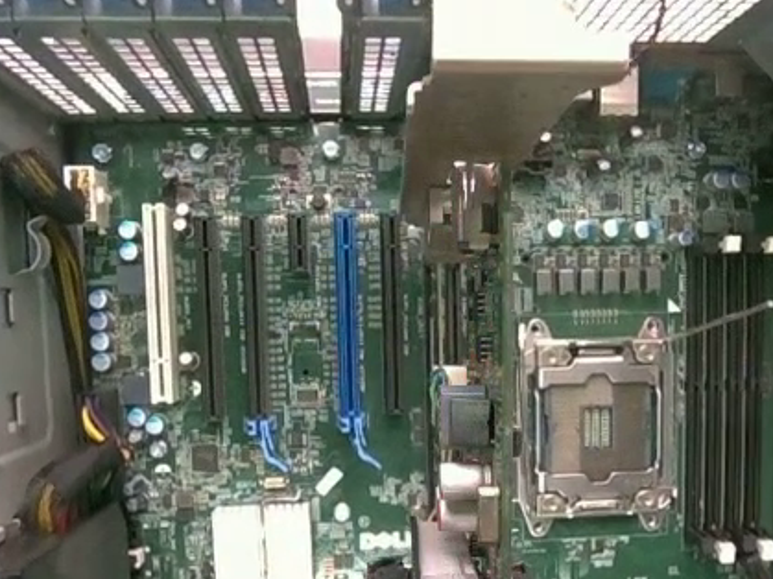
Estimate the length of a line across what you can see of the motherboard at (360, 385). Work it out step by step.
Actual span ≈ 27.0 cm
Endpoints: (116, 401), (701, 363)
Span in pixels = √((701 - 116)² + (401 - 363)²) = 586 px
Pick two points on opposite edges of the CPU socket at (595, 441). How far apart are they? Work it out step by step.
Actual span ≈ 8.3 cm
Endpoints: (594, 341), (597, 516)
Span in pixels = √((597 - 594)² + (516 - 341)²) = 175 px
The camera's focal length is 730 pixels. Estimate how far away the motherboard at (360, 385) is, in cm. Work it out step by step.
Depth = focal length × actual span / span in pixels = 730 × 27.0 / 586 = 33.6 cm
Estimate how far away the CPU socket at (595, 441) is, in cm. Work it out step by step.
Depth = focal length × actual span / span in pixels = 730 × 8.3 / 175 = 34.6 cm
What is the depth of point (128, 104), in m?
0.293
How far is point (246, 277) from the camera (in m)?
0.324
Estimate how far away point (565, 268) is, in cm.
33.7
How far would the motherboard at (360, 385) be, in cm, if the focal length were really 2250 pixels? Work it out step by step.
Depth = focal length × actual span / span in pixels = 2250 × 27.0 / 586 = 103.7 cm
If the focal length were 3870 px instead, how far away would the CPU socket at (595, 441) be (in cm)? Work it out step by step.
Depth = focal length × actual span / span in pixels = 3870 × 8.3 / 175 = 183.5 cm
